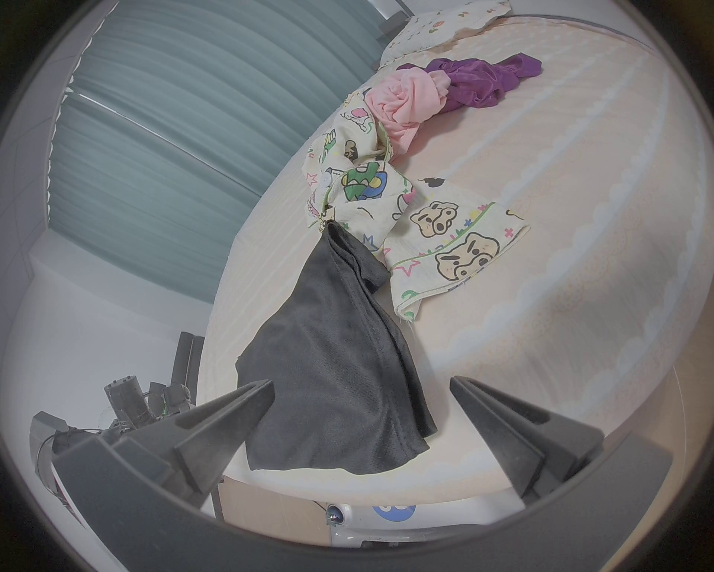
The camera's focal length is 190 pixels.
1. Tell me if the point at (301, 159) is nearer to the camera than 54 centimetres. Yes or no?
No.
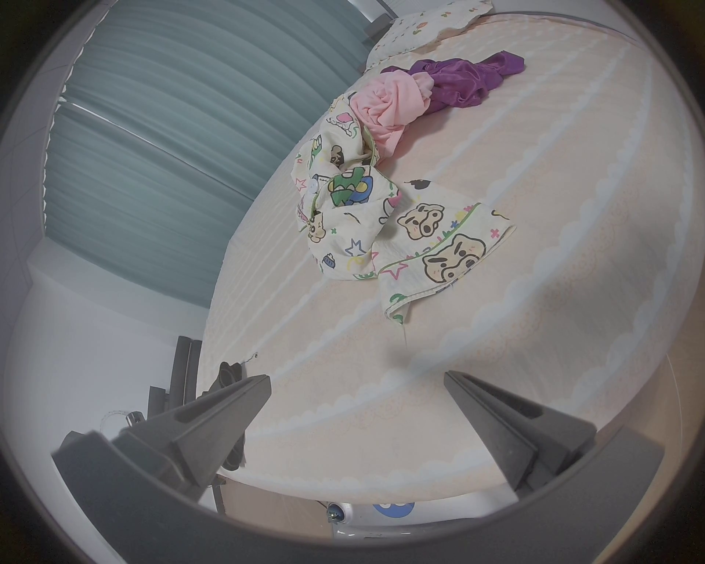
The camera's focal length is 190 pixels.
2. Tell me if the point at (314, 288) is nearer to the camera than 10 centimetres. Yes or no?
No.
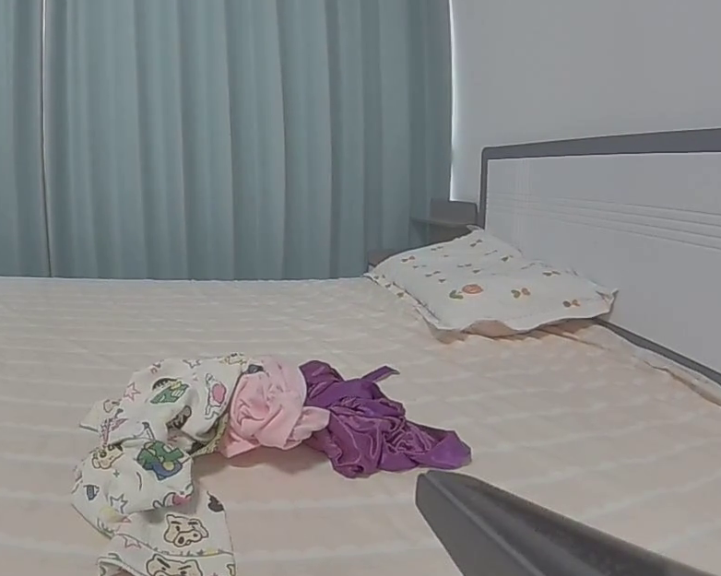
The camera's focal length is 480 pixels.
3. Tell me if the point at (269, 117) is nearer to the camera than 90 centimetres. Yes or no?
No.
